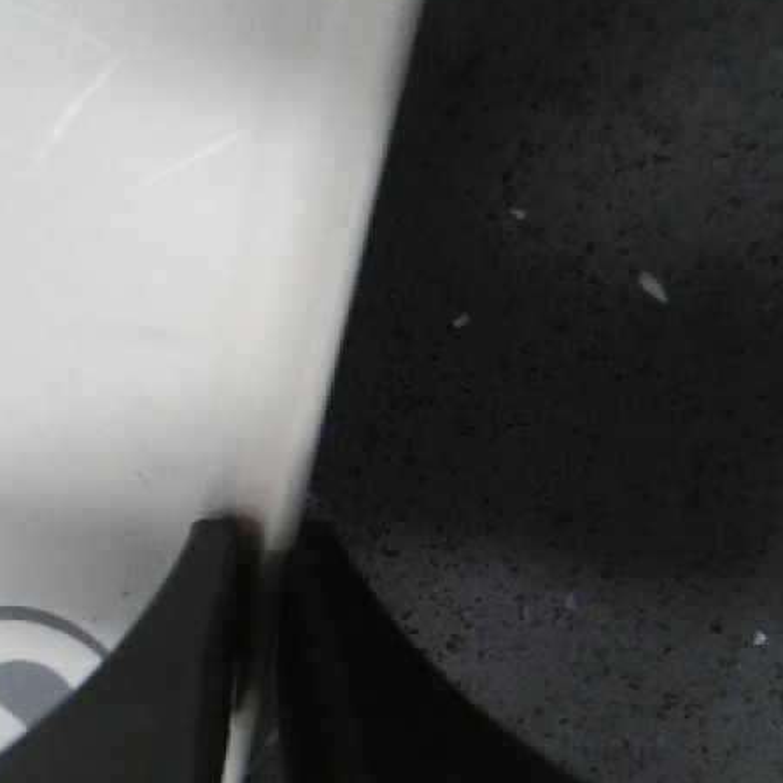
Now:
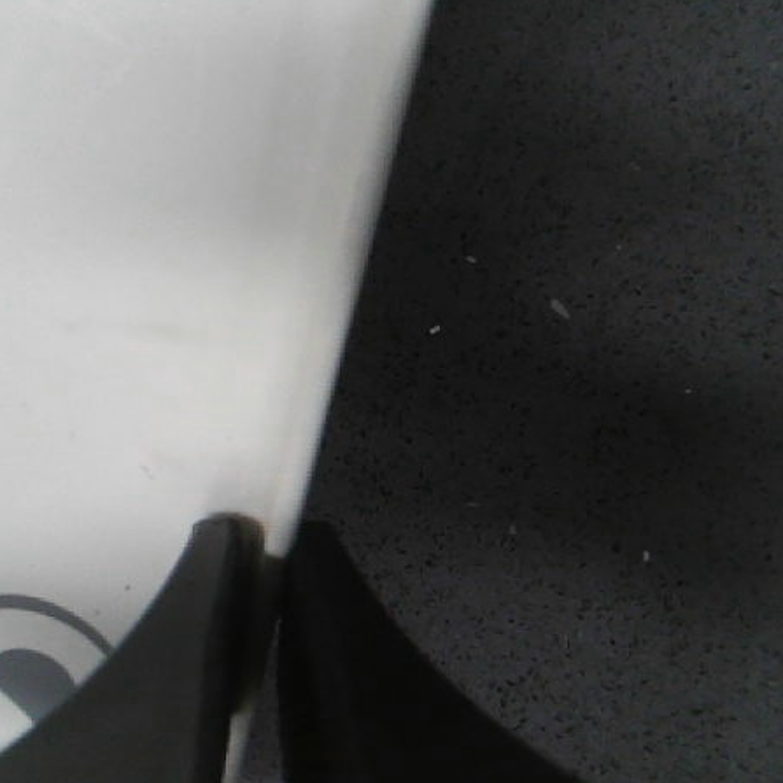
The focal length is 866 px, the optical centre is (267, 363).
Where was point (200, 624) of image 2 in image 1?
on the gripper
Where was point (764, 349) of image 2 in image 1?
out of view
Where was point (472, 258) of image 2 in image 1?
[519, 211]
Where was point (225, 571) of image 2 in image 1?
on the gripper
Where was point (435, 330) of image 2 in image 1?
[461, 321]
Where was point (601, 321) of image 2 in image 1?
[717, 308]
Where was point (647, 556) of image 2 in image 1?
[763, 642]
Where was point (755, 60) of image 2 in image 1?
out of view
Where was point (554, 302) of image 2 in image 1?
[645, 279]
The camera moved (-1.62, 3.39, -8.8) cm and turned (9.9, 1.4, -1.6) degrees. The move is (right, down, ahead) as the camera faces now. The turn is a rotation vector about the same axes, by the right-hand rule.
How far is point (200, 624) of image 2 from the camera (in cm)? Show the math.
In image 1: it moves with the camera, so can't triangulate
Estimated depth ≈ 8.7 cm
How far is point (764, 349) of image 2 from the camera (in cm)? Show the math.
In image 1: out of view, so can't triangulate
Estimated depth ≈ 25.4 cm
